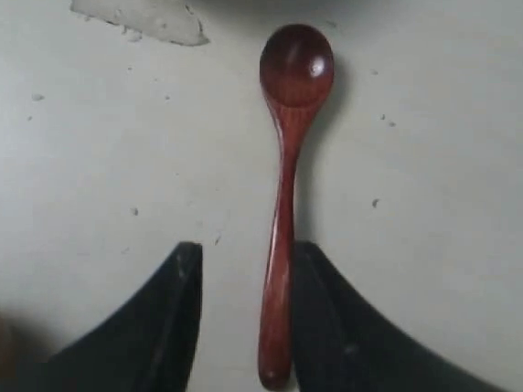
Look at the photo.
Along the gripper's pointing direction, would the spoon lie beyond a 0.1 metres advance? Write 1 for yes and 0 for no.
=> 1
Need the left-right offset of the spoon wrt the fingertips.
=> Probably 0.03 metres right.
